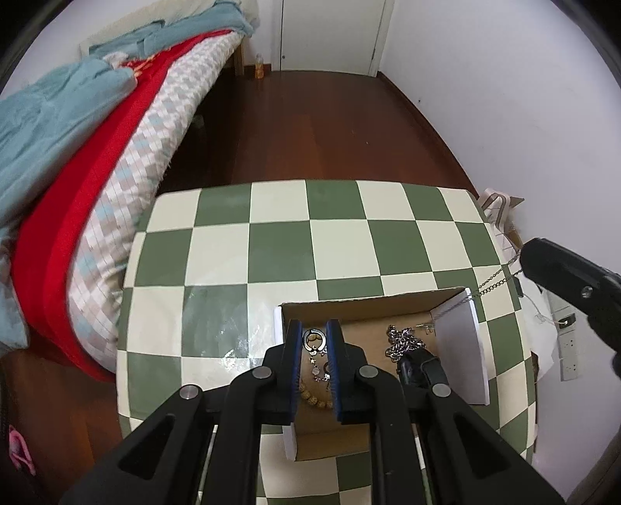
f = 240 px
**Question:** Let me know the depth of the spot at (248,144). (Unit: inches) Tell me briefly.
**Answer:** Around 40.1 in.

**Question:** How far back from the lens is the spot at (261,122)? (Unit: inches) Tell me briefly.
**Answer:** It's roughly 43.9 in from the lens.

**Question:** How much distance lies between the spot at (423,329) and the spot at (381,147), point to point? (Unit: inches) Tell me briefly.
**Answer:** roughly 44.0 in

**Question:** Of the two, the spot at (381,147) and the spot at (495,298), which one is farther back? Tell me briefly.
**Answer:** The spot at (381,147) is further.

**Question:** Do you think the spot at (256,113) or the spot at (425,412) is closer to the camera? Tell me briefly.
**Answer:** It looks like the spot at (425,412) is nearer.

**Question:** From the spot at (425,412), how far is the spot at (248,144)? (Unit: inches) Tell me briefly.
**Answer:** About 47.0 in.

